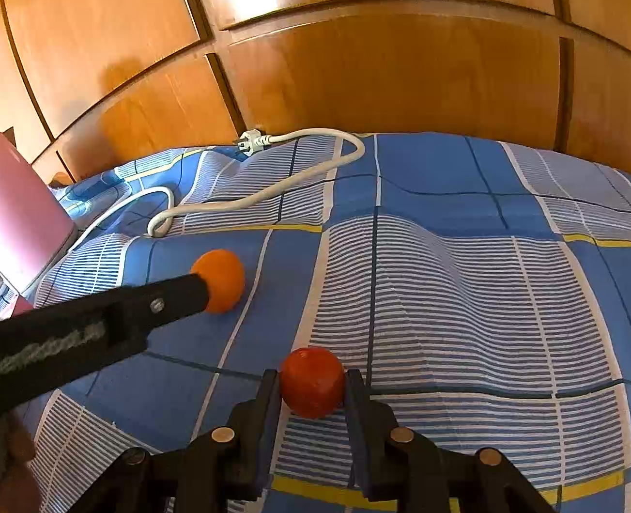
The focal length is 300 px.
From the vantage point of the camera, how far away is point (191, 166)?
32.8 centimetres

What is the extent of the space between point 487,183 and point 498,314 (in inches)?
5.04

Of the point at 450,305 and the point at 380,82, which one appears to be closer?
the point at 450,305

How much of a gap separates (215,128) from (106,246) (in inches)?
7.75

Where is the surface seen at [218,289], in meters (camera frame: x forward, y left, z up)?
(0.158, 0.054, -0.018)

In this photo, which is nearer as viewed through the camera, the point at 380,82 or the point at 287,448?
the point at 287,448

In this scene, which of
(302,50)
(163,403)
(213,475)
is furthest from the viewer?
(302,50)

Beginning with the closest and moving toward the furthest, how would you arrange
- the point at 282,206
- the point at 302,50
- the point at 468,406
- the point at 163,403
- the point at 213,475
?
1. the point at 213,475
2. the point at 468,406
3. the point at 163,403
4. the point at 282,206
5. the point at 302,50

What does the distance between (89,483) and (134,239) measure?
0.20 metres

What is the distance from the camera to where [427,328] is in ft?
0.42

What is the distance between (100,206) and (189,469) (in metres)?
0.48

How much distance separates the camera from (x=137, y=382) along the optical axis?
142mm

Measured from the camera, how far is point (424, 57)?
23.9 centimetres

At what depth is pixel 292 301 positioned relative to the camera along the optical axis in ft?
0.54

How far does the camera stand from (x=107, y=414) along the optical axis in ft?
0.41

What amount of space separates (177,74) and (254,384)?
1.179 ft

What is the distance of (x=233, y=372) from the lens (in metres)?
0.14

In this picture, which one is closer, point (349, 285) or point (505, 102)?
point (349, 285)

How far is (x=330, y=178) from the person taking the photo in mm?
229

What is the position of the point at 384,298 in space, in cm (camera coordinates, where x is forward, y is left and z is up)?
(14.1, -3.4, -2.0)

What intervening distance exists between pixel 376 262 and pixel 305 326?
50 millimetres

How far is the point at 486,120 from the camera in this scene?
0.27 metres

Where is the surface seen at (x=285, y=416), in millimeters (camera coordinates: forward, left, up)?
(116, 13, -69)
